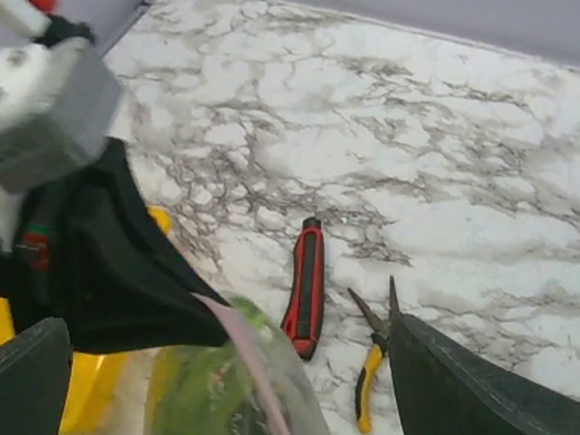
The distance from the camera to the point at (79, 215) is 22.4 cm.
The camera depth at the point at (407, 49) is 80.4 cm.
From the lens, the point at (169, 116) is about 79.9 cm away.
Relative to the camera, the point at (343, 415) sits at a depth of 54.3 cm.
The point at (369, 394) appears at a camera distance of 54.1 cm.
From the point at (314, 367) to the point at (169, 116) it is 40.4 cm.
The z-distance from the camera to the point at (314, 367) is 57.4 cm.
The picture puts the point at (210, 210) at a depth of 70.0 cm.
